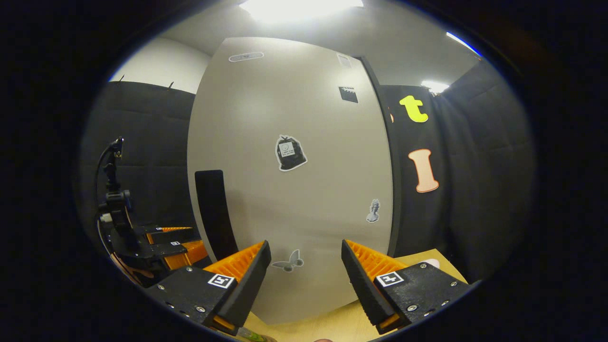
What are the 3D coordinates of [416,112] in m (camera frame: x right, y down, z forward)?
(0.802, -0.509, 0.781)

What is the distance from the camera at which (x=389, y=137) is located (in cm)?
28.4

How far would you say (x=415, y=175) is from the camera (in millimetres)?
715

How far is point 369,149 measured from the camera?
10.59 inches

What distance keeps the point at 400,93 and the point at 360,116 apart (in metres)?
1.047

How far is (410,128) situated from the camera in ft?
2.561

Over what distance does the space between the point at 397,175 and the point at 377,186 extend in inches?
2.69

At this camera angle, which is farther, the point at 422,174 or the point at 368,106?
the point at 422,174

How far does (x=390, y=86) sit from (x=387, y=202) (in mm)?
1193

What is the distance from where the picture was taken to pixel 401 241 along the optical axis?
0.664m

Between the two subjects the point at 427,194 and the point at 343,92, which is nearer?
the point at 343,92

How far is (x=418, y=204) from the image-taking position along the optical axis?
0.676 m

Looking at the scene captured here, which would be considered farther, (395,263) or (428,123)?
(428,123)

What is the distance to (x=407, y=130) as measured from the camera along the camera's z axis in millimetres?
786

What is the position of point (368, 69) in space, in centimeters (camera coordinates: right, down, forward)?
(17.4, -32.4, 28.9)

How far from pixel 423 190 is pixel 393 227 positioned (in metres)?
0.632

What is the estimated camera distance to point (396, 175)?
0.936ft
